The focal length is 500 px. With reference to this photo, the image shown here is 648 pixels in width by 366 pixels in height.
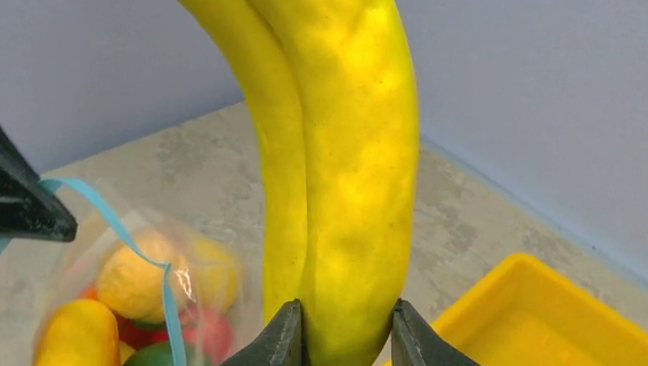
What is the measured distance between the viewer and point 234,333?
485 millimetres

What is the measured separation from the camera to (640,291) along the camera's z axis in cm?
52.7

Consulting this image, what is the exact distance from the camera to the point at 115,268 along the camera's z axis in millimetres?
395

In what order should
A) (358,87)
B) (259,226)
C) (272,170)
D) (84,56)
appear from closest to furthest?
(358,87), (272,170), (259,226), (84,56)

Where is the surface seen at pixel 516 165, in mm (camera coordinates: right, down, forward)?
(256, -23, 647)

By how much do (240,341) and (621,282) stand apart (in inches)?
16.87

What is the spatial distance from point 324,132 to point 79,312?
329 mm

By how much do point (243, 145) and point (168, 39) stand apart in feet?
0.593

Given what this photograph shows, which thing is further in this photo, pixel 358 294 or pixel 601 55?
pixel 601 55

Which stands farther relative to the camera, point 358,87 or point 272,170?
point 272,170

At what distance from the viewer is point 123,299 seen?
1.287ft

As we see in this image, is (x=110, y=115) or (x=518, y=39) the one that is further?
(x=110, y=115)

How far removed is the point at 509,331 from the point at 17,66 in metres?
0.649

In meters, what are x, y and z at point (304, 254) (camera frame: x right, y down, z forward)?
(-0.005, 0.020, 0.137)

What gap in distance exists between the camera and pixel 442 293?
52.8 cm

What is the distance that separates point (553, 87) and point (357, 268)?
0.527 m

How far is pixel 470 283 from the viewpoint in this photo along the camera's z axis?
53.9 cm

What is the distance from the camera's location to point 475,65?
0.643 metres

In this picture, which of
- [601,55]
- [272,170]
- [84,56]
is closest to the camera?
[272,170]

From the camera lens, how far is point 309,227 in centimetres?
12.7

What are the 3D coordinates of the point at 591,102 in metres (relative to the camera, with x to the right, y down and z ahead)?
(0.293, -0.089, 0.531)

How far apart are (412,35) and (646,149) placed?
347mm

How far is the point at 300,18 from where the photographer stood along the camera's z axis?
112 millimetres
